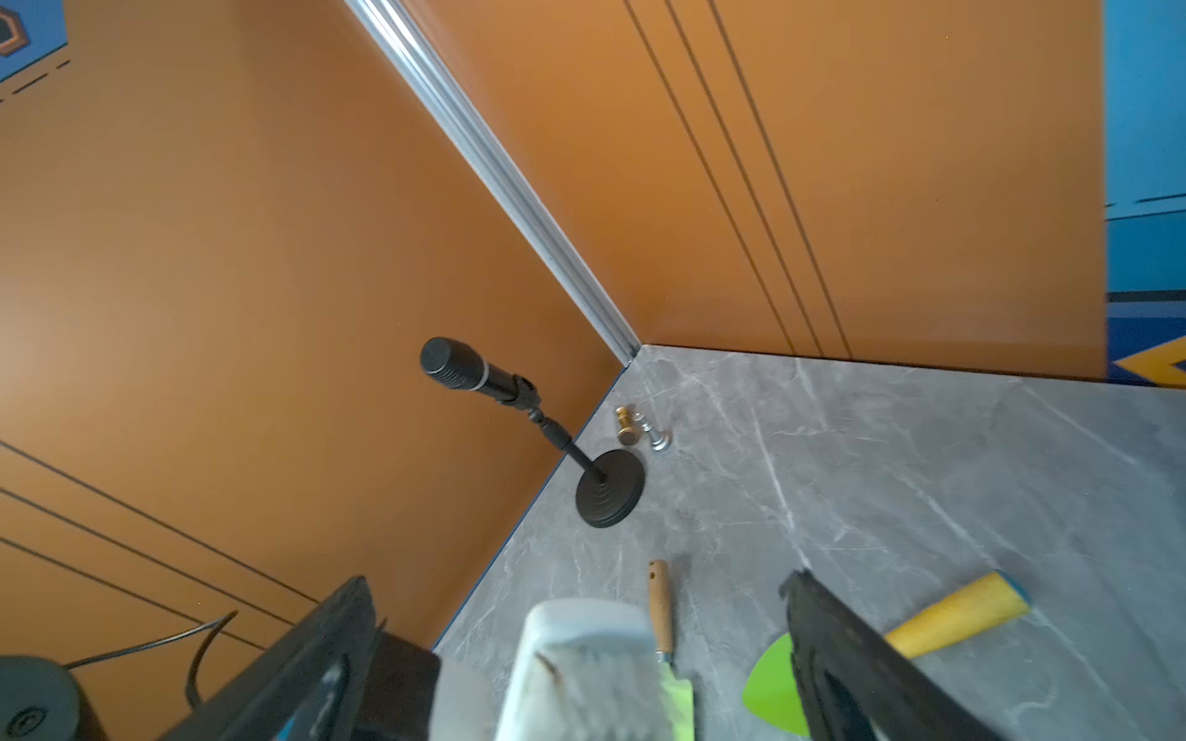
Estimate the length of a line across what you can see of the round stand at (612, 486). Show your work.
Real size ~ 11.1 cm
Edges: (584, 519), (637, 458)
Size in the image = sqrt((637 - 584)**2 + (519 - 458)**2) = 81 px
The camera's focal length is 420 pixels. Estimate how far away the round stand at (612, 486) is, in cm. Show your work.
Depth = focal length * real size / size in the image = 420 * 11.1 / 81 = 57.6 cm
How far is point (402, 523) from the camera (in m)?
0.651
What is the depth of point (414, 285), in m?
0.633
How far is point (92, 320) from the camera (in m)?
0.451
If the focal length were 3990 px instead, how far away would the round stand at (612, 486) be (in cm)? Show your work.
Depth = focal length * real size / size in the image = 3990 * 11.1 / 81 = 546.8 cm
